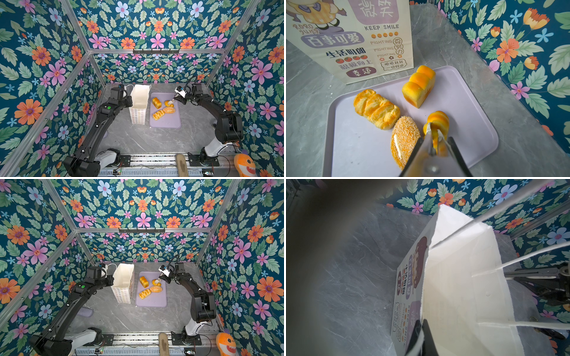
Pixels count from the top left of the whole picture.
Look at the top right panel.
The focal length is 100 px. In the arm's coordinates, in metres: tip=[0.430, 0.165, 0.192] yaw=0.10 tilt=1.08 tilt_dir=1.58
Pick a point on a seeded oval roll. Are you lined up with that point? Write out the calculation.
Seeded oval roll: pixel (404, 137)
Where the gripper would land, going straight down: (433, 142)
Gap right in the image ≈ -0.038 m
Gap up in the image ≈ 0.021 m
Image right, in the arm's axes = (cos(yaw), sin(yaw)) = (cos(0.10), sin(0.10)) = (0.995, 0.100)
Image up, in the arm's axes = (-sin(yaw), cos(yaw)) = (-0.100, 0.995)
Move = gap right · image right + gap up · image up = -0.038 · (0.995, 0.100) + 0.021 · (-0.100, 0.995) = (-0.040, 0.017) m
Target = tip + move = (0.430, 0.165) + (-0.040, 0.017) = (0.390, 0.182) m
Distance to move = √((-0.040)² + 0.017²) = 0.043 m
Lined up (within 0.02 m)? 0.043 ≥ 0.02, so no
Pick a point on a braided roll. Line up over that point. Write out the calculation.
Braided roll: pixel (376, 108)
Where the gripper would land, going straight down: (433, 142)
Gap right in the image ≈ -0.114 m
Gap up in the image ≈ 0.079 m
Image right, in the arm's axes = (cos(yaw), sin(yaw)) = (cos(0.10), sin(0.10)) = (0.995, 0.100)
Image up, in the arm's axes = (-sin(yaw), cos(yaw)) = (-0.100, 0.995)
Move = gap right · image right + gap up · image up = -0.114 · (0.995, 0.100) + 0.079 · (-0.100, 0.995) = (-0.121, 0.067) m
Target = tip + move = (0.430, 0.165) + (-0.121, 0.067) = (0.309, 0.232) m
Distance to move = √((-0.121)² + 0.067²) = 0.138 m
Lined up before the move (within 0.02 m)? 0.138 ≥ 0.02, so no
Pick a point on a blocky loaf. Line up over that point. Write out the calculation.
Blocky loaf: pixel (419, 85)
Where the gripper would land, going straight down: (433, 142)
Gap right in the image ≈ -0.019 m
Gap up in the image ≈ 0.127 m
Image right, in the arm's axes = (cos(yaw), sin(yaw)) = (cos(0.10), sin(0.10)) = (0.995, 0.100)
Image up, in the arm's axes = (-sin(yaw), cos(yaw)) = (-0.100, 0.995)
Move = gap right · image right + gap up · image up = -0.019 · (0.995, 0.100) + 0.127 · (-0.100, 0.995) = (-0.032, 0.124) m
Target = tip + move = (0.430, 0.165) + (-0.032, 0.124) = (0.398, 0.289) m
Distance to move = √((-0.032)² + 0.124²) = 0.128 m
Lined up before the move (within 0.02 m)? 0.128 ≥ 0.02, so no
